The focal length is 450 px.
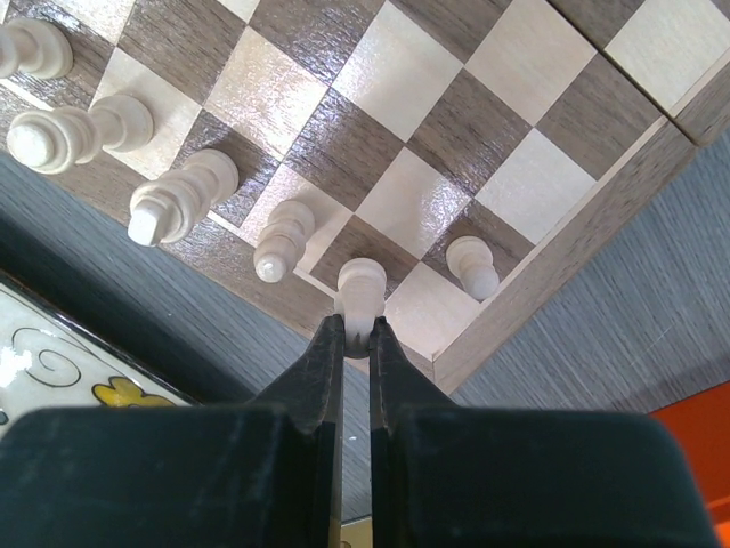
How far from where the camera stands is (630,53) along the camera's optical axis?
0.137 meters

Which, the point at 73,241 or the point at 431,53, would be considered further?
the point at 73,241

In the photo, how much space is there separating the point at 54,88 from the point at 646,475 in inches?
7.15

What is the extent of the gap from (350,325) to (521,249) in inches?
2.92

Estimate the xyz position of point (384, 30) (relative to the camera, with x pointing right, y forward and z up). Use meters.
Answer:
(0.006, 0.135, 0.074)

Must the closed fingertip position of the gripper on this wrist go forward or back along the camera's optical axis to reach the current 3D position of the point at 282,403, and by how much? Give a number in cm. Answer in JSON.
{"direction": "back", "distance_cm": 7.1}

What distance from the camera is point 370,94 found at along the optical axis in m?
0.143

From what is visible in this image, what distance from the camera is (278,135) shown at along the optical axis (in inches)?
5.87

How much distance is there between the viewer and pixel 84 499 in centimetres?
3.0

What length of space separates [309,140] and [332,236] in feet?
0.114

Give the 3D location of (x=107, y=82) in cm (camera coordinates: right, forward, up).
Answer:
(-8.4, 14.3, 6.2)

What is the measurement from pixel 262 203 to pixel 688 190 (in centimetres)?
17.0

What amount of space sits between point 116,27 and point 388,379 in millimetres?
134

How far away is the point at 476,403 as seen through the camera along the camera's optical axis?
228mm

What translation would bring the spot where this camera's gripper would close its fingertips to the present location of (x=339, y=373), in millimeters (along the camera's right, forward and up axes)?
(-4, -45, -5)

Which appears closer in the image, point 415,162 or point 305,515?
point 305,515

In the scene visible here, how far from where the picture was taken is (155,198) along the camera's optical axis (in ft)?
0.352

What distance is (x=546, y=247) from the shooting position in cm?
16.4

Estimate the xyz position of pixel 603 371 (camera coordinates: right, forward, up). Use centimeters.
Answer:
(11.7, 21.8, -4.8)

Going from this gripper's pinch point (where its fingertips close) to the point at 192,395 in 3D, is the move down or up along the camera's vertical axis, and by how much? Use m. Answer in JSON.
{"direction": "down", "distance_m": 0.038}

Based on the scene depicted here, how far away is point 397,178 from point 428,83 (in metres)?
0.032

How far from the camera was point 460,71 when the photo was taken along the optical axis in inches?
5.50

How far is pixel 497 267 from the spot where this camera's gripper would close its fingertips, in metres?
0.059

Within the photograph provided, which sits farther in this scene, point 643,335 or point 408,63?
point 643,335

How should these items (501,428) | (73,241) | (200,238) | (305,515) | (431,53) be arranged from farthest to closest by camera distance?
(73,241)
(200,238)
(431,53)
(305,515)
(501,428)

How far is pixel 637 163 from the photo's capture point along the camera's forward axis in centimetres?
15.1

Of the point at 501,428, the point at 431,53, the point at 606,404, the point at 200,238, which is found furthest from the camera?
the point at 606,404
